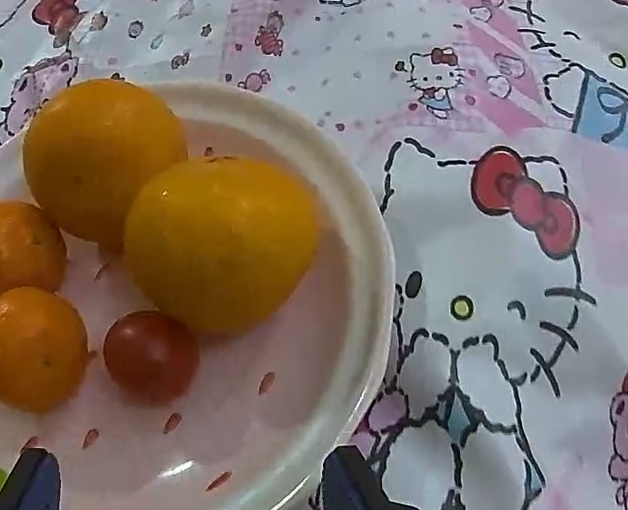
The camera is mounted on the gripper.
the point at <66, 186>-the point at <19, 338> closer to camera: the point at <19, 338>
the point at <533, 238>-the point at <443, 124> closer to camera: the point at <533, 238>
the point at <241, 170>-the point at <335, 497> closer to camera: the point at <335, 497>
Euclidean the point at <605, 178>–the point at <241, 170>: 13.4 centimeters
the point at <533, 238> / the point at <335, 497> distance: 11.2 centimeters
